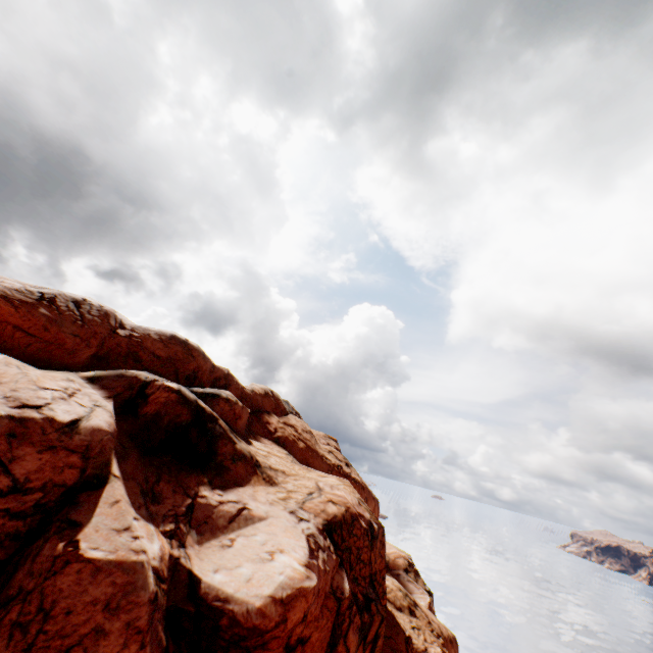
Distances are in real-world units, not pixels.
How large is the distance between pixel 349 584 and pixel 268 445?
14.0m

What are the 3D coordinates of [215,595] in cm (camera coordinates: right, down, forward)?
(-413, 1002, 1217)

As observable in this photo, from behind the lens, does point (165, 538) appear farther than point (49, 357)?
No

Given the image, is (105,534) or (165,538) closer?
(105,534)

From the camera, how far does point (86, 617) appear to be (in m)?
9.66

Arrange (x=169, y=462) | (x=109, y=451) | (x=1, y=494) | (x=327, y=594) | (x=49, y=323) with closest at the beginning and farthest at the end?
(x=1, y=494)
(x=109, y=451)
(x=327, y=594)
(x=169, y=462)
(x=49, y=323)

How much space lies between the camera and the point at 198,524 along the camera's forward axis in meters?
15.1

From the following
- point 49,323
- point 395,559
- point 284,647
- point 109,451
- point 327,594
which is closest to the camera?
point 284,647

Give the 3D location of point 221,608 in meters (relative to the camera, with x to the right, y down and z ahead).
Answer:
(-3.78, 10.21, 11.81)

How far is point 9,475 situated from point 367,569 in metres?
17.0

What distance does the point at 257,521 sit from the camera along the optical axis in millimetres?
16594

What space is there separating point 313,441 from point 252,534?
2064 cm

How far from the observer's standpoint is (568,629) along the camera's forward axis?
7562cm

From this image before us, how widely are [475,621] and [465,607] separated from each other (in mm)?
6644

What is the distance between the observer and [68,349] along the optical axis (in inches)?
819

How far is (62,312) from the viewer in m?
20.9

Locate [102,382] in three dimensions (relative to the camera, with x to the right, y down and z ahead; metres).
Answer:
(-12.75, 3.17, 18.59)

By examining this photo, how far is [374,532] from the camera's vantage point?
20.7m

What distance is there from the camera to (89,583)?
1006 centimetres

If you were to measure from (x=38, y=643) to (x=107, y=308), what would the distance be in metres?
20.2

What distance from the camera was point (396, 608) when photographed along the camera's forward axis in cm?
2412

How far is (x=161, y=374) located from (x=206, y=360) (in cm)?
384

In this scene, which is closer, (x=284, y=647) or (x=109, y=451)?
(x=284, y=647)
